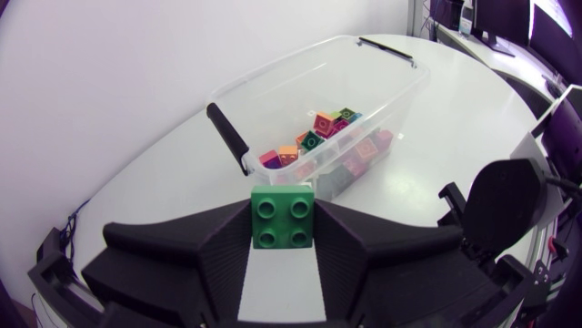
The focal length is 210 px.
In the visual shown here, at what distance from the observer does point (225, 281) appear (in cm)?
5.7

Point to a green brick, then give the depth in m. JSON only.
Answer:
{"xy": [284, 211], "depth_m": 0.093}

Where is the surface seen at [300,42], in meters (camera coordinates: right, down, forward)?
(0.066, -0.385, 0.677)

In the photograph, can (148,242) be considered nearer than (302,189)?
Yes

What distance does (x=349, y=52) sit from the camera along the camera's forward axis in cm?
33.9

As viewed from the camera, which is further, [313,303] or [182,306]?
[313,303]

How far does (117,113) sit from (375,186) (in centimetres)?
62.1

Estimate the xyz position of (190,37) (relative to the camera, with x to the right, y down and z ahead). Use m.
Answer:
(-0.242, -0.292, 0.449)

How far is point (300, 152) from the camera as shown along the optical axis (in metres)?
0.368

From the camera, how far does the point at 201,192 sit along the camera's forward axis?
38.0cm

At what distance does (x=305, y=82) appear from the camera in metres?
0.340

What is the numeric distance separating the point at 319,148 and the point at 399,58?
221 mm

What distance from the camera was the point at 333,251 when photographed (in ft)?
0.216

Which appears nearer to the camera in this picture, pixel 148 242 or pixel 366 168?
pixel 148 242

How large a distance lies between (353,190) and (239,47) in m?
0.500

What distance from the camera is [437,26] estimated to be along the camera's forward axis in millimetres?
863

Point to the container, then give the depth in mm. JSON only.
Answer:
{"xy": [274, 66], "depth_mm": 298}

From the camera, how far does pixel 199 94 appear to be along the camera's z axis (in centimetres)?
55.5

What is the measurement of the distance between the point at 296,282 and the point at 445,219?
0.213m
